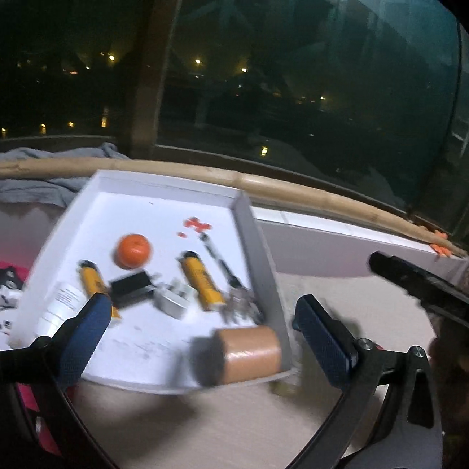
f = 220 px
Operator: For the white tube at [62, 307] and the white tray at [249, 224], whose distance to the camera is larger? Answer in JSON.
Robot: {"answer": "white tray"}
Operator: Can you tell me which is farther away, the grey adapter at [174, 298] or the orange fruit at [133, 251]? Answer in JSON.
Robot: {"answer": "orange fruit"}
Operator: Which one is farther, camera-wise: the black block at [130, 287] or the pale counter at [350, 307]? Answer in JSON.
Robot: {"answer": "pale counter"}
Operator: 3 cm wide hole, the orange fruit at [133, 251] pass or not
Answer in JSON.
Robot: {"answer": false}
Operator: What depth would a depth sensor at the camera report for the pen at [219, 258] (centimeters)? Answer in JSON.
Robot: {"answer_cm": 29.3}
